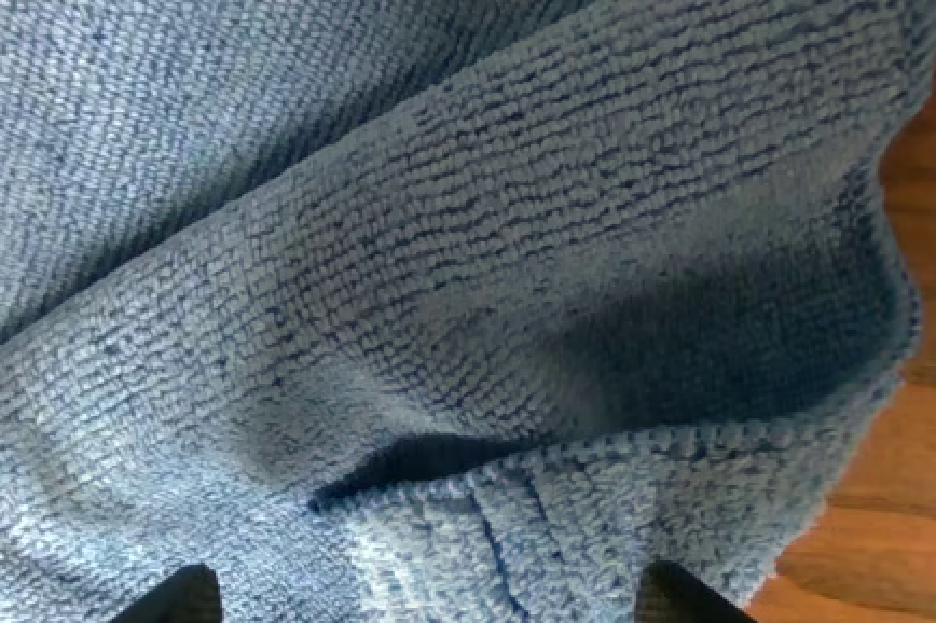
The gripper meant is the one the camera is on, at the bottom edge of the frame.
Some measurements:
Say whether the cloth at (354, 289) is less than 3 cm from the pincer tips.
no
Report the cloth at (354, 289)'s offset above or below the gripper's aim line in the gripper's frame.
3.6 cm up
